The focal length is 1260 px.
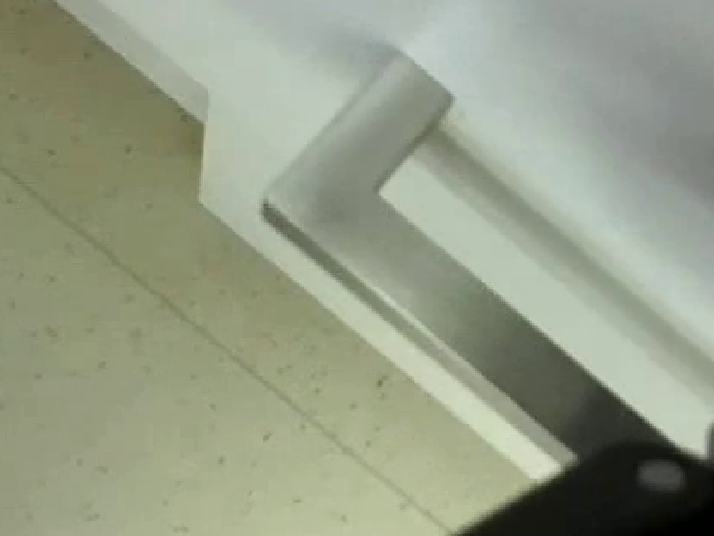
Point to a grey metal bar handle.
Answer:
(472, 308)

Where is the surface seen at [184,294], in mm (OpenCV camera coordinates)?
(-119, 19, 940)

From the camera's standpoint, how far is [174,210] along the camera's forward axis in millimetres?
951

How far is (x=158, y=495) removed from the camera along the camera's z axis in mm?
905

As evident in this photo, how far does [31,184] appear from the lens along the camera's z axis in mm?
937

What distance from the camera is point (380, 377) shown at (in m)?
0.951

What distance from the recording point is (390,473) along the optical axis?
936 mm

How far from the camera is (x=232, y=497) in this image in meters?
0.912

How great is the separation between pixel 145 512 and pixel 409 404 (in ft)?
0.646

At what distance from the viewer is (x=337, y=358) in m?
0.948

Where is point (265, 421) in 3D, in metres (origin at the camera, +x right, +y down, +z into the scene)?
(-0.062, 0.110, 0.929)

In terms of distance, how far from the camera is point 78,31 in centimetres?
96.2

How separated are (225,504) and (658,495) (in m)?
0.817
